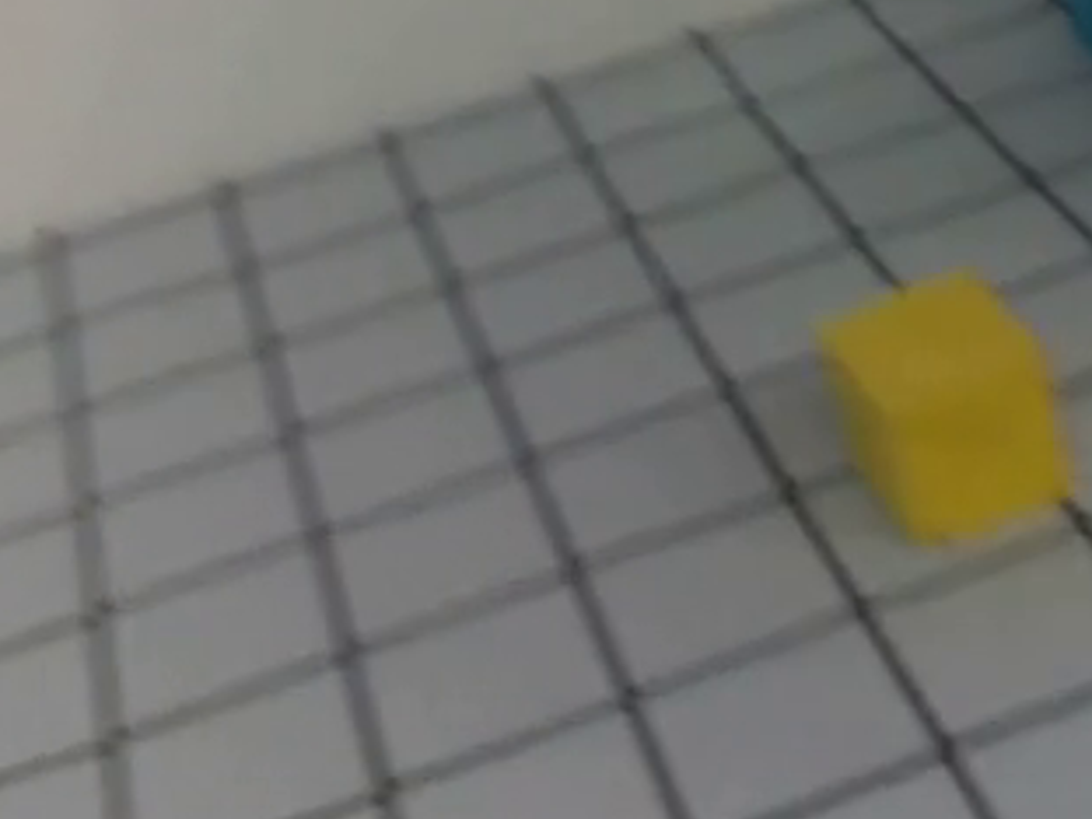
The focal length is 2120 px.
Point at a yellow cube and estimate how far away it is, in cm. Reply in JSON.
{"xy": [939, 379], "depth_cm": 40.8}
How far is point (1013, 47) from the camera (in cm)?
59.5
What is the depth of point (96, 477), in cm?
49.0
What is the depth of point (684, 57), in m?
0.63
